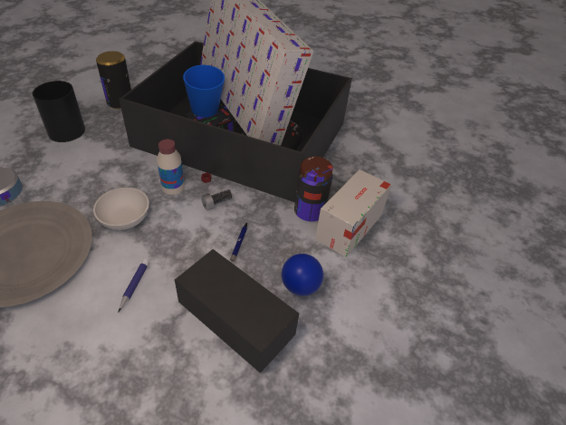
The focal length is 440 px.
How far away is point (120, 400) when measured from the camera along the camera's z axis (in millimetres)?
573

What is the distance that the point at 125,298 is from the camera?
0.670 meters

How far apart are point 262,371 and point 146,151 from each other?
55.3 centimetres

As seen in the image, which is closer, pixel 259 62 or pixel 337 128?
pixel 259 62

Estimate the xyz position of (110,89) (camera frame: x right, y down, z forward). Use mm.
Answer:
(-408, -293, 1008)

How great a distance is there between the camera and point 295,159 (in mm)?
790

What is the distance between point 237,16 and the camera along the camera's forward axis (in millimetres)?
826

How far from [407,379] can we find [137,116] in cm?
68.6

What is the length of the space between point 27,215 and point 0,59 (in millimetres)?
698

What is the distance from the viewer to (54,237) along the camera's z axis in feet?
2.466

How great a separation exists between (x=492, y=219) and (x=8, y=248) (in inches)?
34.82

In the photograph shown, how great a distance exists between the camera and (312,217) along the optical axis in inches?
31.97

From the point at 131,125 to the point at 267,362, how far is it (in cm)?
57.2

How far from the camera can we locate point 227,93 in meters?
0.910

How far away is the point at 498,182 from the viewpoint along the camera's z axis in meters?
0.943

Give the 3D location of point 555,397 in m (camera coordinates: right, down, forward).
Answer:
(0.369, 0.251, 0.631)

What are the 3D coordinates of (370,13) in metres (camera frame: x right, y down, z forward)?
(0.301, -0.688, 1.542)

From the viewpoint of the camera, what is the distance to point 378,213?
0.817 meters

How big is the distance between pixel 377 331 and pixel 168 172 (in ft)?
1.508
